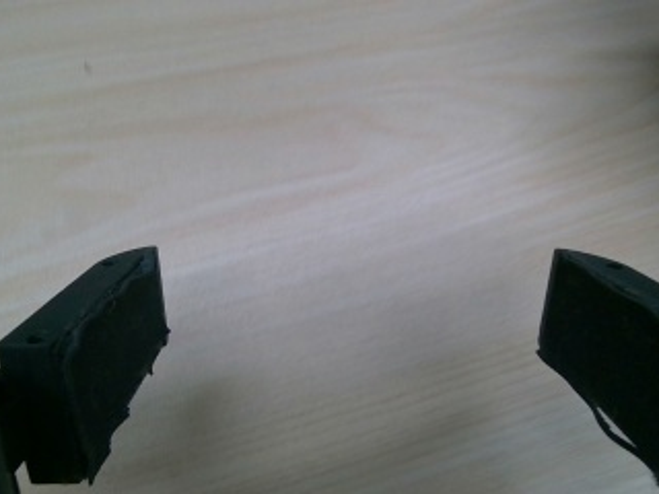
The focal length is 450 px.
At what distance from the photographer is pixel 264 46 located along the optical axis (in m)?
0.173

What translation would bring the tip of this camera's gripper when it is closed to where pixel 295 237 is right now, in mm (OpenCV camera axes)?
(-15, -10, 18)

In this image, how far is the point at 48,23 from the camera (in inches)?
6.76

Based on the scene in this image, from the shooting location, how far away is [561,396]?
0.114m

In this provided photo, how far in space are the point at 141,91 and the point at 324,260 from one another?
9.3 cm

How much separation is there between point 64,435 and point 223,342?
0.054 meters

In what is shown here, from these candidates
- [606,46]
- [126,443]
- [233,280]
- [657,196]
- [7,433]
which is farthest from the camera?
[606,46]

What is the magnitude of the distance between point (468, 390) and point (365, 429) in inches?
1.12

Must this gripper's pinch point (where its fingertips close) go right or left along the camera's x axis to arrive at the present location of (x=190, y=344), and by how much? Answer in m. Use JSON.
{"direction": "left", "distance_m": 0.041}

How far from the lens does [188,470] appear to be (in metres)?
0.102

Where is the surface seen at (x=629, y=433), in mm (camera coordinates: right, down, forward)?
(48, 30, 74)

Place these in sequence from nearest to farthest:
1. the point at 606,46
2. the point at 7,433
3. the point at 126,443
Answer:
the point at 7,433, the point at 126,443, the point at 606,46

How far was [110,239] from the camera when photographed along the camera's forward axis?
0.127 metres

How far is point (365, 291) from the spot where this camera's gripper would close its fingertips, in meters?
0.014

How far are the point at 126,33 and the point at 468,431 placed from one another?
0.597ft

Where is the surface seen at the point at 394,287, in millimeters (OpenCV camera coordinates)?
(18, 11, 128)

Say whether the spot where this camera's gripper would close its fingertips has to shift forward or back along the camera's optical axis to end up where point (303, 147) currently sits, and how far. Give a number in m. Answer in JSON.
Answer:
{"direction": "forward", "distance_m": 0.036}

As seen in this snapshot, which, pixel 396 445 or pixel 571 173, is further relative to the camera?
pixel 571 173

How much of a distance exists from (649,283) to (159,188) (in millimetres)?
125

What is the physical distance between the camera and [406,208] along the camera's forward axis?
0.140 m

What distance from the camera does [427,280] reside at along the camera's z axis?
0.424 ft

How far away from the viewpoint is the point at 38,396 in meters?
0.060

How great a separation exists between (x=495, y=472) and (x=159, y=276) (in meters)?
0.088

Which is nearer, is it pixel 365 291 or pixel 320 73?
pixel 365 291

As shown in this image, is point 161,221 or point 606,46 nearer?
point 161,221

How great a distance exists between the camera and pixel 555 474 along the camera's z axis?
0.105m

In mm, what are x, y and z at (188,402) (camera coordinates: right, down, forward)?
(-35, 38, 109)
